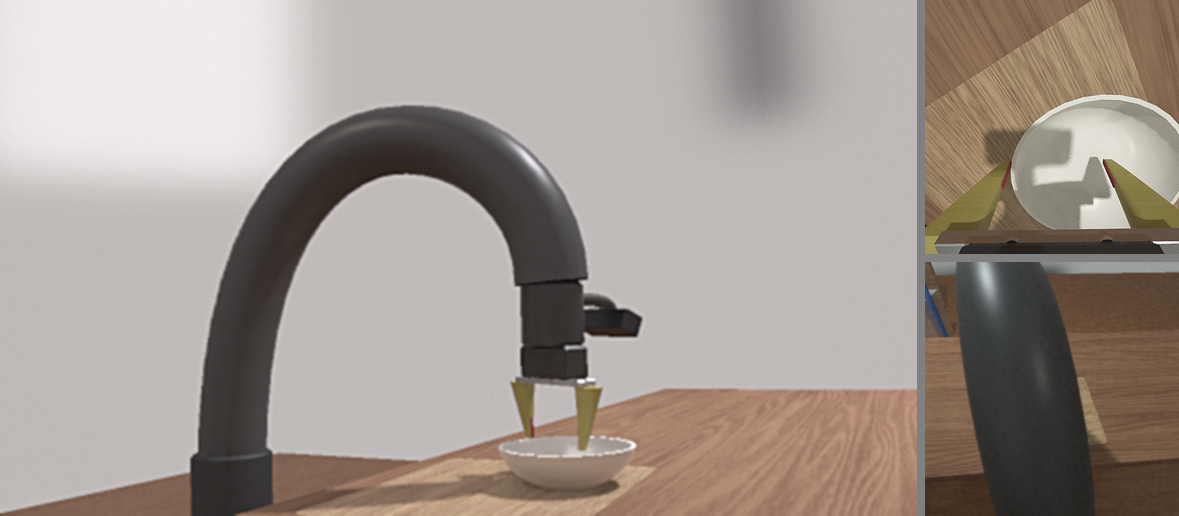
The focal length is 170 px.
**Question:** Which has the lower depth value, the spot at [1053, 73] or the spot at [1112, 205]?
**Answer:** the spot at [1053, 73]

**Question:** How far away from the viewer does the spot at [1100, 28] sit? Spell it out.
**Answer:** twelve centimetres

**Question:** what is distance of the bowl at [1076, 152] to the camera
Spell it out.
**Answer:** sixteen centimetres

**Question:** From this vantage point, how far off is the spot at [1060, 76]? Spell it out.
**Answer:** thirteen centimetres

**Question:** dist the bowl at [1076, 152] to the spot at [987, 157]? Spell it out.
**Answer:** eight centimetres

